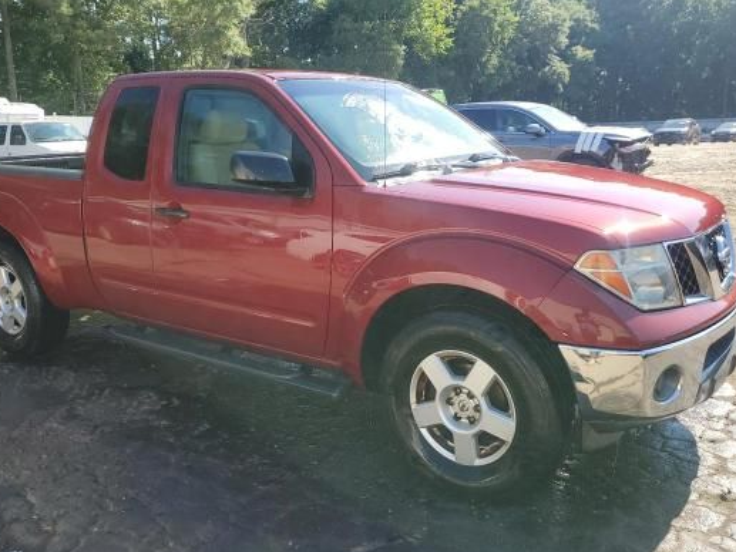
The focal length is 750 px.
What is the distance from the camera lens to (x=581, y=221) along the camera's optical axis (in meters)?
3.01

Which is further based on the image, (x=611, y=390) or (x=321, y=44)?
(x=321, y=44)

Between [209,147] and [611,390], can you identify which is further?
[209,147]

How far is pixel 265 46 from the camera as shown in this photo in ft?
160

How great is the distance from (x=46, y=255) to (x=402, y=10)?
4642 centimetres

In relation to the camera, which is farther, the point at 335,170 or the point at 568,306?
the point at 335,170

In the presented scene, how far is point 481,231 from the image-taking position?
3122 millimetres

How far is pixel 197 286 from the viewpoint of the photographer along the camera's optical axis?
4069 millimetres

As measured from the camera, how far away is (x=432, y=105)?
4619mm

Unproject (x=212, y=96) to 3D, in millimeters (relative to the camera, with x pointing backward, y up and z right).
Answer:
(-4074, 983, -848)

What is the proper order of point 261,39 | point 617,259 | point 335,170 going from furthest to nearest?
point 261,39, point 335,170, point 617,259

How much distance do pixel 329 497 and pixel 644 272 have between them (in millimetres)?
1674

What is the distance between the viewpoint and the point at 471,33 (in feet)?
183

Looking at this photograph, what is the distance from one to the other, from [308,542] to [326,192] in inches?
60.9

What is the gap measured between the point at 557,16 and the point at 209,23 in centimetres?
3967

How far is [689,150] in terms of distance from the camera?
33173 millimetres

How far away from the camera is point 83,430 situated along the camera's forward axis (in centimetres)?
412

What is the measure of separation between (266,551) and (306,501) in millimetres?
413

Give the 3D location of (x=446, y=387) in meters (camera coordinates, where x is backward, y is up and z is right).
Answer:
(-3.31, -0.49, 0.34)

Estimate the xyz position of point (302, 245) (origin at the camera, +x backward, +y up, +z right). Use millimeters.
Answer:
(-3598, 147, -315)

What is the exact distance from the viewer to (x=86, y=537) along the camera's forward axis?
309 cm

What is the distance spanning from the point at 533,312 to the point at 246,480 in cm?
159

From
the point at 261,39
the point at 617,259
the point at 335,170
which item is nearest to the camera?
the point at 617,259
